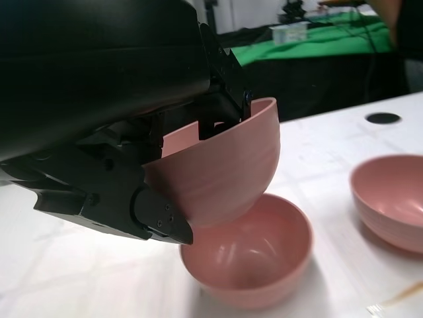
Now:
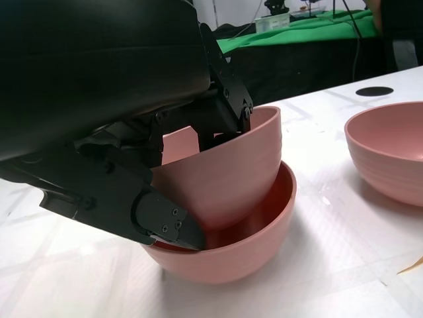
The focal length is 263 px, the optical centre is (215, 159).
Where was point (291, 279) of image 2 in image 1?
[300, 302]
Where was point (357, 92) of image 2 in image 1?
[366, 118]
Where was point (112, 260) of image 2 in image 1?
[158, 274]
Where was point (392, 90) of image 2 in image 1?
[401, 119]
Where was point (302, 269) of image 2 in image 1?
[309, 294]
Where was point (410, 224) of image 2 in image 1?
[396, 262]
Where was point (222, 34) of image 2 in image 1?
[239, 39]
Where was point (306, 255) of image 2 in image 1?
[312, 283]
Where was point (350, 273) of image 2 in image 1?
[346, 301]
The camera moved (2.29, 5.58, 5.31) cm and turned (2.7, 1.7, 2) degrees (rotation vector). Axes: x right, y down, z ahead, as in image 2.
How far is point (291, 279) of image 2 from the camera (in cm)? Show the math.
In image 1: (300, 302)
Lens distortion: small
Without the rotation = (300, 302) rotated by (-2.7, -1.7, -2) degrees = (299, 314)
Shift in y = 314 − 279 = 35 px
Pixels from centre = 314 − 159 = 155 px
Depth = (focal length × move down − pixels from centre × move ahead) ÷ shift = (263 × 5.58 − 155 × 5.31) ÷ 35 = (1467.54 − 823.05) ÷ 35 = 644.49 ÷ 35 = 18.4 cm
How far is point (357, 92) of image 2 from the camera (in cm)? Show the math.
In image 1: (366, 118)
Lens distortion: small
Without the rotation = (366, 118) rotated by (-2.7, -1.7, -2) degrees = (354, 126)
Shift in y = 126 − 92 = 34 px
Pixels from centre = 126 − 159 = -33 px
Depth = (focal length × move down − pixels from centre × move ahead) ÷ shift = (263 × 5.58 − (-33) × 5.31) ÷ 34 = (1467.54 − (-175.23)) ÷ 34 = 1642.77 ÷ 34 = 48.3 cm
